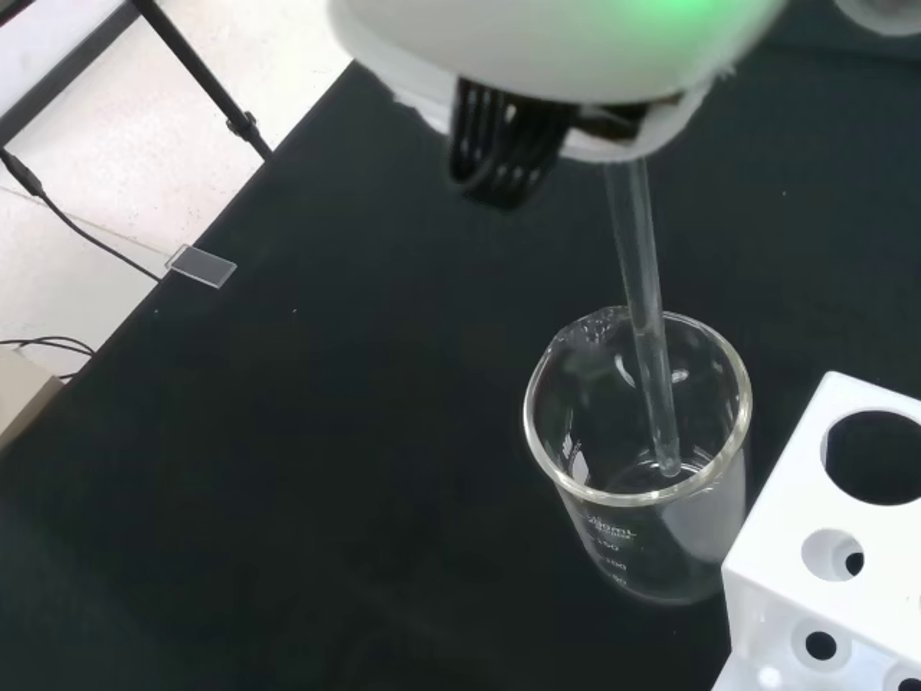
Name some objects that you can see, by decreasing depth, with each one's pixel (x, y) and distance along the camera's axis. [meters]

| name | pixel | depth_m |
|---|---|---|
| black metal stand | [242, 124] | 1.119 |
| cardboard box | [26, 387] | 0.495 |
| clear glass beaker | [659, 539] | 0.271 |

